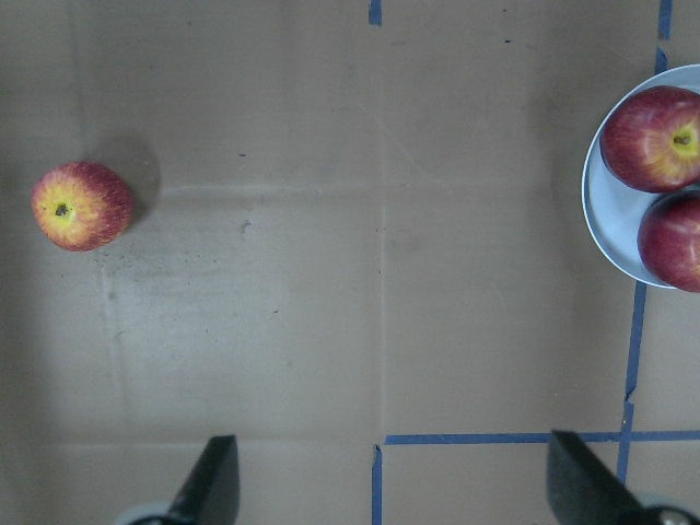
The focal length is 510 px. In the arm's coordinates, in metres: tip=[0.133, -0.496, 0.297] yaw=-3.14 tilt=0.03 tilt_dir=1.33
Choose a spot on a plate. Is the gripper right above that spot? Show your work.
Plate: pixel (616, 207)
Where the gripper would land: (370, 285)
Offset right in the picture ≈ 0.212 m
Offset up in the picture ≈ 0.067 m
Picture right, in the arm's axes = (cos(yaw), sin(yaw)) = (cos(-3.14), sin(-3.14)) = (-1.000, -0.002)
Picture up, in the arm's axes = (-sin(yaw), cos(yaw)) = (0.002, -1.000)
Move = offset right * picture right + offset up * picture up = 0.212 * (-1.000, -0.002) + 0.067 * (0.002, -1.000) = (-0.212, -0.067) m
New position = tip + move = (0.133, -0.496) + (-0.212, -0.067) = (-0.079, -0.563) m
Distance to move = sqrt((-0.212)^2 + (-0.067)^2) = 0.222 m
Lined up (within 0.02 m)? 0.222 >= 0.02, so no
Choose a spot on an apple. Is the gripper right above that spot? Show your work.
Apple: pixel (81, 199)
Where the gripper would land: (370, 285)
Offset right in the picture ≈ -0.217 m
Offset up in the picture ≈ 0.082 m
Picture right, in the arm's axes = (cos(yaw), sin(yaw)) = (cos(-3.14), sin(-3.14)) = (-1.000, -0.002)
Picture up, in the arm's axes = (-sin(yaw), cos(yaw)) = (0.002, -1.000)
Move = offset right * picture right + offset up * picture up = -0.217 * (-1.000, -0.002) + 0.082 * (0.002, -1.000) = (0.217, -0.082) m
New position = tip + move = (0.133, -0.496) + (0.217, -0.082) = (0.350, -0.578) m
Distance to move = sqrt(0.217^2 + (-0.082)^2) = 0.232 m
Lined up (within 0.02 m)? 0.232 >= 0.02, so no
